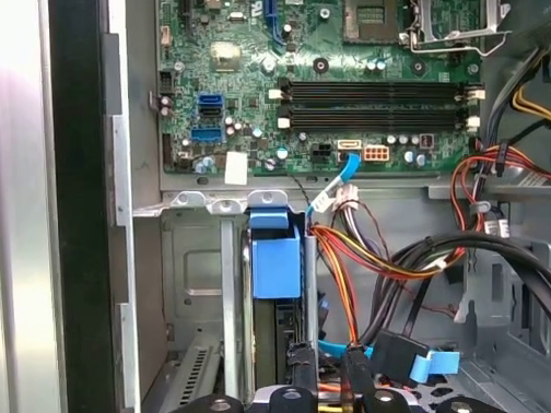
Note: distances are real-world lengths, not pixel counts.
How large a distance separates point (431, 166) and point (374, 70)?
0.286 feet

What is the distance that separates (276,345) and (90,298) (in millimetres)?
83

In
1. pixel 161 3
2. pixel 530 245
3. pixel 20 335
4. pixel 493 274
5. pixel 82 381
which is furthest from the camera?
pixel 20 335

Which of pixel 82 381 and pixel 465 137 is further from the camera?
pixel 465 137

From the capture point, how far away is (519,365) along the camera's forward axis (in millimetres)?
288

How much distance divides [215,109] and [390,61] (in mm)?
139

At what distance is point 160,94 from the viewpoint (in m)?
0.323

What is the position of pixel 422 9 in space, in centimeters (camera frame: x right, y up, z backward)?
(11.2, 15.0, -32.4)

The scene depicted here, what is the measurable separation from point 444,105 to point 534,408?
8.65 inches

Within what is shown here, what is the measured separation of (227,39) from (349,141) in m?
0.119

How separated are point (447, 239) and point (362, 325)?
4.23 inches

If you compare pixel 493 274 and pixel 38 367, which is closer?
pixel 493 274

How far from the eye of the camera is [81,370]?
0.175 meters

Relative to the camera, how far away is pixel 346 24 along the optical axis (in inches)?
12.86

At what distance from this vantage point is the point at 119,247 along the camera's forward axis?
179mm

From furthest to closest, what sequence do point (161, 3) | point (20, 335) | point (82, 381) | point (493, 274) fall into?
1. point (20, 335)
2. point (161, 3)
3. point (493, 274)
4. point (82, 381)

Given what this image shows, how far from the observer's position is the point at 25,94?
13.38 inches

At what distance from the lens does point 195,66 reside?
0.325m

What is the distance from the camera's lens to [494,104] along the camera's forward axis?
340 mm

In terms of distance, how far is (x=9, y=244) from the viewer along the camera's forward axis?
0.345 m

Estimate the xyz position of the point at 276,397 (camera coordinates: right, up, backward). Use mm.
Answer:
(0, -50, -113)

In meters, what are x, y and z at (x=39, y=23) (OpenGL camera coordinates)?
(-0.181, 0.141, -0.337)

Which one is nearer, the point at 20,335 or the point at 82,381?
the point at 82,381
